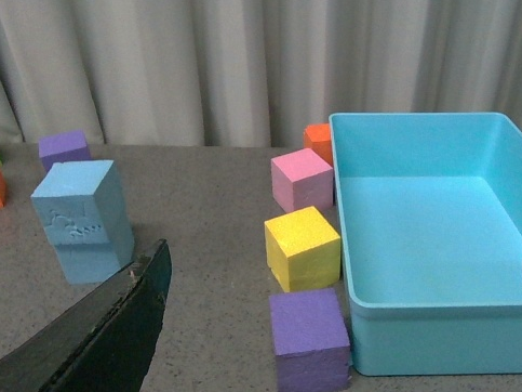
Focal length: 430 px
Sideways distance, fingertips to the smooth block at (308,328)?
Close to 0.4 cm to the left.
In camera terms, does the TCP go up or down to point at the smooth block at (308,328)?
Shift down, then it points at the smooth block at (308,328).
